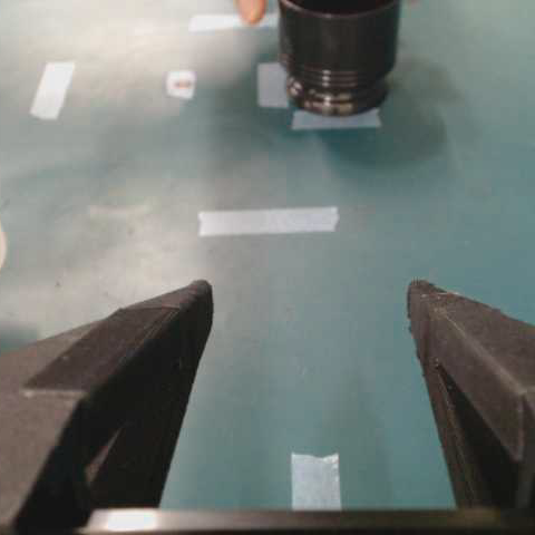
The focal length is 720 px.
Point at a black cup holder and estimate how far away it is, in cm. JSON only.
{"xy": [338, 50], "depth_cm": 40.8}
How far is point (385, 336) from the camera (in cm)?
32.2
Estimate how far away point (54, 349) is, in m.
0.106
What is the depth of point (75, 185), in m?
0.389
